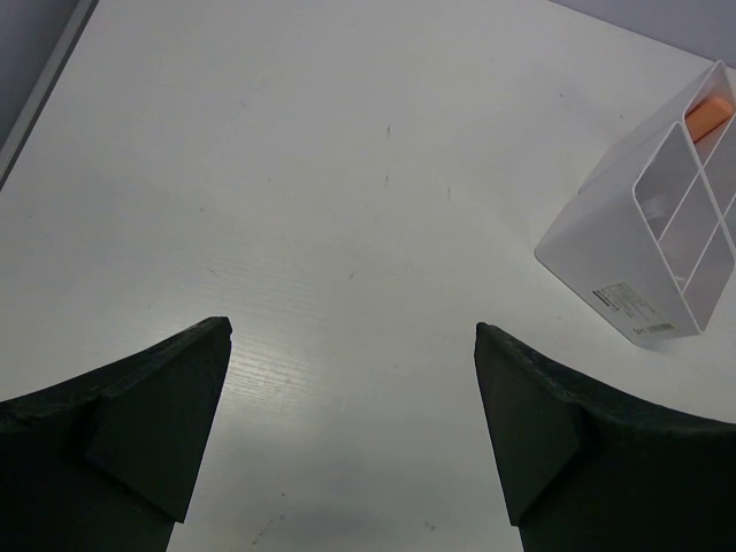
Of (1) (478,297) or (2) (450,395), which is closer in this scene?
(2) (450,395)

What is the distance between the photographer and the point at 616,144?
49.2 centimetres

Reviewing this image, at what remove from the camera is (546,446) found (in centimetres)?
8.9

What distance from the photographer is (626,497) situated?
0.206 feet

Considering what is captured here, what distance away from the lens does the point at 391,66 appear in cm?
47.6

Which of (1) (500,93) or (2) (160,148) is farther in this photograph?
(1) (500,93)

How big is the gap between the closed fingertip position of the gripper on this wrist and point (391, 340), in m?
0.242

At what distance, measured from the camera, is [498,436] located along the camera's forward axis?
0.122m

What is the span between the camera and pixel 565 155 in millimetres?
495

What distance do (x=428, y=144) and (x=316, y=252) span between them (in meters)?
0.167

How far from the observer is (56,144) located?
37.2 centimetres

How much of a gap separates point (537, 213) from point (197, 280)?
335 mm

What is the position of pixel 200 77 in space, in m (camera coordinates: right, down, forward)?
(-0.157, -0.190, 0.420)

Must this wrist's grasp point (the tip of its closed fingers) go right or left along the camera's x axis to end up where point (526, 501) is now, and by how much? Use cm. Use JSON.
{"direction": "right", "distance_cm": 4.1}

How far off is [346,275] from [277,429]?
139 mm

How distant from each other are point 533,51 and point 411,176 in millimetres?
247

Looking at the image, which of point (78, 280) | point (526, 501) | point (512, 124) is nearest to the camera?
point (526, 501)

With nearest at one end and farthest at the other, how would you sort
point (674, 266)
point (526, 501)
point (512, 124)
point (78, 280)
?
point (526, 501) → point (78, 280) → point (674, 266) → point (512, 124)

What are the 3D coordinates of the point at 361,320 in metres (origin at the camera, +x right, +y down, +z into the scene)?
(-0.005, 0.034, 0.387)

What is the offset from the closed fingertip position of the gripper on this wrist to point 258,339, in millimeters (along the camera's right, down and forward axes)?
(-82, 31, 214)

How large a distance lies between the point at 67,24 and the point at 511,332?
499 millimetres

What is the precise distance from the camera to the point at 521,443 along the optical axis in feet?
0.339

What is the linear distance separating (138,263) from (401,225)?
227 mm

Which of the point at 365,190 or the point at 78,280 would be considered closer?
the point at 78,280

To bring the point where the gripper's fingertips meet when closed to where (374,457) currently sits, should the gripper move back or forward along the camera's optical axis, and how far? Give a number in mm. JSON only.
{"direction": "forward", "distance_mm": 207}

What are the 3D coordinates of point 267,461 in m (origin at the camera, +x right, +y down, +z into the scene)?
(-0.076, 0.137, 0.338)

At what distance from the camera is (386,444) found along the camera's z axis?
14.24 inches
